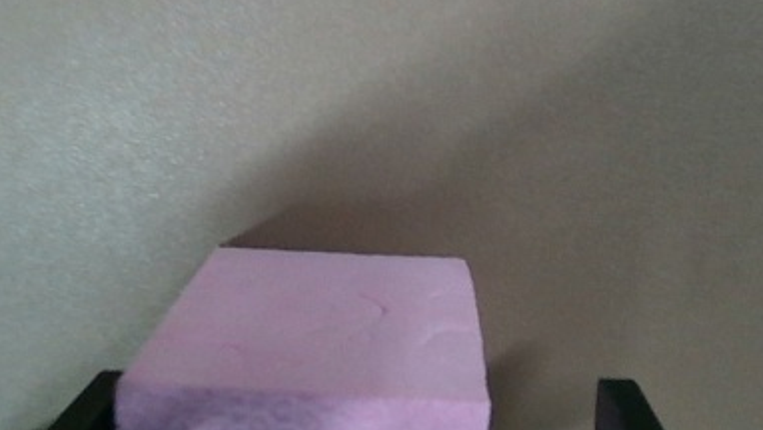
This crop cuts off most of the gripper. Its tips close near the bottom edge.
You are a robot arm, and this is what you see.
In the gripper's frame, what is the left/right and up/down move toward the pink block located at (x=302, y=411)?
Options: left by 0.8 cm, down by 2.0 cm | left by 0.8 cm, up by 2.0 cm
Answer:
left by 0.8 cm, up by 2.0 cm
